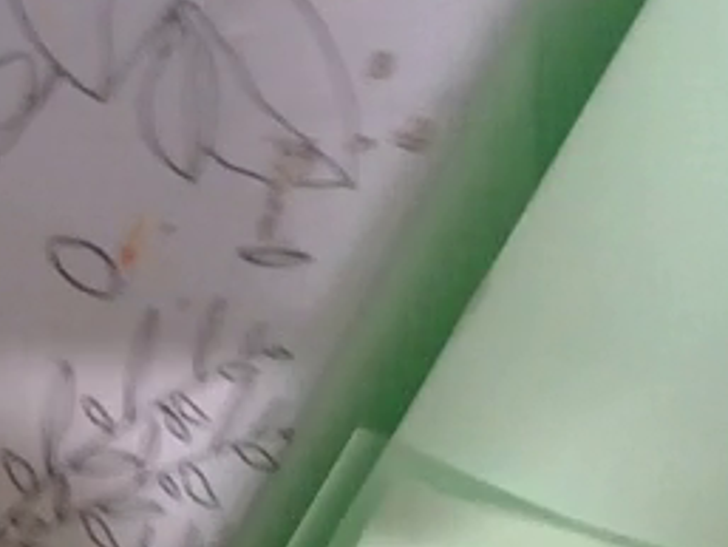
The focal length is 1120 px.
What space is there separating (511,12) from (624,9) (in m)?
0.02

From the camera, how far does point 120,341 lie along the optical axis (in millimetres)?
88

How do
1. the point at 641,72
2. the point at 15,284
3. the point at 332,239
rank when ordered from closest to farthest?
the point at 15,284 → the point at 332,239 → the point at 641,72

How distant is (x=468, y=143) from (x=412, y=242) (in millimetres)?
11

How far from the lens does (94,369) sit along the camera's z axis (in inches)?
3.43

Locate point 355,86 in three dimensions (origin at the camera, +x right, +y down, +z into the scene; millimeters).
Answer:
(-1, -16, 95)

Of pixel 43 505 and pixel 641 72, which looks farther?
pixel 641 72

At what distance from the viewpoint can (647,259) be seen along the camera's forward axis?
130 millimetres

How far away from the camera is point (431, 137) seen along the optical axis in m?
0.10

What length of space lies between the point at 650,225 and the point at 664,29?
0.02m

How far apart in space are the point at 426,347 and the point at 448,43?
33mm

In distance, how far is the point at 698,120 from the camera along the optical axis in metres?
0.13

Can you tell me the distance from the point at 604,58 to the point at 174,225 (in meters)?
0.06

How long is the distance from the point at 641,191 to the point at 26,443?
7.4 centimetres

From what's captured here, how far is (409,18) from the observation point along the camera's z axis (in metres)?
0.10

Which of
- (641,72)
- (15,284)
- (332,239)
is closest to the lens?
(15,284)

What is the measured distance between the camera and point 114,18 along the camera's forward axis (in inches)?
3.01

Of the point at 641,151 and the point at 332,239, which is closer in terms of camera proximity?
the point at 332,239

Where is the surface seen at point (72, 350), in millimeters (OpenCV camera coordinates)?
(-22, 6, 85)

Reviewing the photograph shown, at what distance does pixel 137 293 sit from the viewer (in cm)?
8.7

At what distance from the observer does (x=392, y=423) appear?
0.12 meters

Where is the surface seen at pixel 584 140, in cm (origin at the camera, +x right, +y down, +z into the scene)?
(2.4, -1.4, 12.2)
